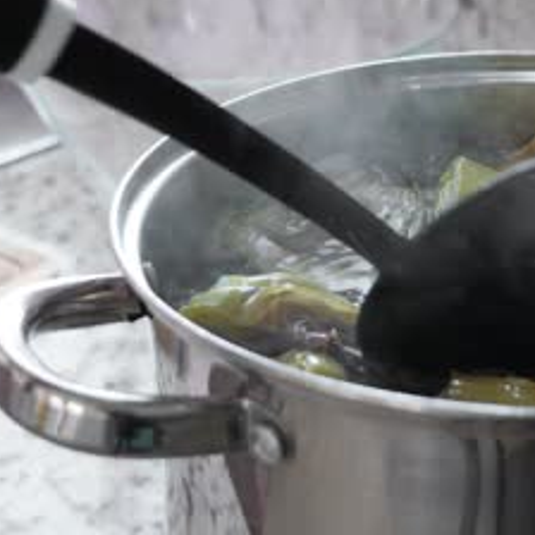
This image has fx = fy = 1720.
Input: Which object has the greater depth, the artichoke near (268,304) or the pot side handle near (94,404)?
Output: the artichoke
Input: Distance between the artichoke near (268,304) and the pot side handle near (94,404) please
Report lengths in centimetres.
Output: Close to 11.4 cm.
